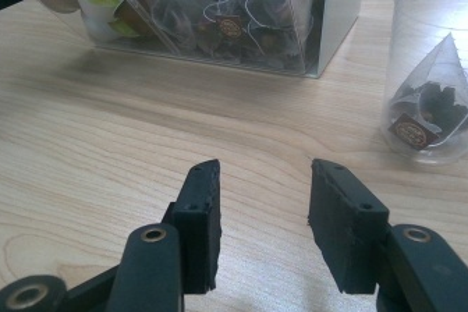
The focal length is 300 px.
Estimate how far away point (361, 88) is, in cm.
21.9
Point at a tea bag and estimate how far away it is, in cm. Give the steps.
Location: (432, 112)
Edges: (391, 120), (465, 77)
Apparent size = √((465 - 391)² + (120 - 77)²) = 86 px
Real size ≈ 4.1 cm
Depth = focal length × real size / apparent size = 300 × 4.1 / 86 = 14.3 cm
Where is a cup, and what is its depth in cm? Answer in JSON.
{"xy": [463, 59], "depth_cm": 12.1}
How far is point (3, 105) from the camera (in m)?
0.277
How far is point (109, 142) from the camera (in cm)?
21.5
